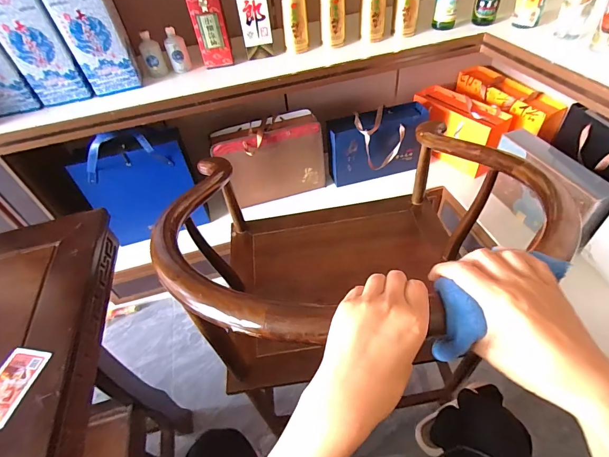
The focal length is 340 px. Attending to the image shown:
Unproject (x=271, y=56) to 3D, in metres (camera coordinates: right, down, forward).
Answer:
(-0.099, -0.513, 1.005)

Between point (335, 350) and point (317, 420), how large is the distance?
5.1 cm

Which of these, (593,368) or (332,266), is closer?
(593,368)

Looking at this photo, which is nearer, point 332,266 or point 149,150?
point 332,266

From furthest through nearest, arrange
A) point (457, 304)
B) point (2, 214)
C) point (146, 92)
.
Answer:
point (2, 214) → point (146, 92) → point (457, 304)

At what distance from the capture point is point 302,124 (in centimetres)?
116.3

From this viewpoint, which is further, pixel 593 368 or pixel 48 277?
pixel 48 277

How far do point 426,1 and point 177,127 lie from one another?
942 mm

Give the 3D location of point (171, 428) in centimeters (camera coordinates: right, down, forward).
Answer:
(-33.6, 50.4, 87.4)

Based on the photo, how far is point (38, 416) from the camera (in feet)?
1.280

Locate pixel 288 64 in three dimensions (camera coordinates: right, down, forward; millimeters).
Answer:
(-49, -498, 1020)

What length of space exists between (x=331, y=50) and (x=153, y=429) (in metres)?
1.151

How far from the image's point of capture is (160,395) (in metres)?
0.888

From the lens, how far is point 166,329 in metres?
1.240

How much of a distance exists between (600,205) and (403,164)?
582 mm

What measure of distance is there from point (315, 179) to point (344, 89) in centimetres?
39.9

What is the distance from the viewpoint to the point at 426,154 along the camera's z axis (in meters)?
0.810

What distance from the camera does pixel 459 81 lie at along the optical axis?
140.0 centimetres

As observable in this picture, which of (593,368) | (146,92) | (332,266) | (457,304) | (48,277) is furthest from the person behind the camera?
(146,92)

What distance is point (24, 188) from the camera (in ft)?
3.305

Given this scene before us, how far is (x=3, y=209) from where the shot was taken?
108.2cm

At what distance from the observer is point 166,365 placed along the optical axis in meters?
1.137

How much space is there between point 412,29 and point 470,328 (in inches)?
38.76
